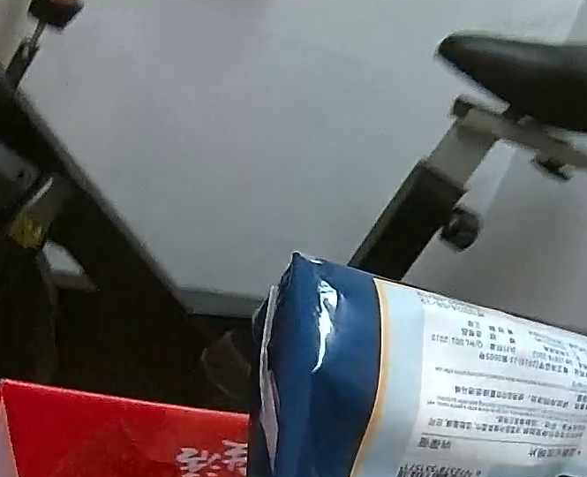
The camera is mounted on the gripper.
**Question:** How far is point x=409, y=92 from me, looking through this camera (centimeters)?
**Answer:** 97.5 cm

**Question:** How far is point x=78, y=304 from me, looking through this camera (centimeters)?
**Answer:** 75.8 cm

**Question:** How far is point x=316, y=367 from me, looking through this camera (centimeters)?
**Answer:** 14.0 cm

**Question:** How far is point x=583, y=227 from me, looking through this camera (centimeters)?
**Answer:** 84.0 cm

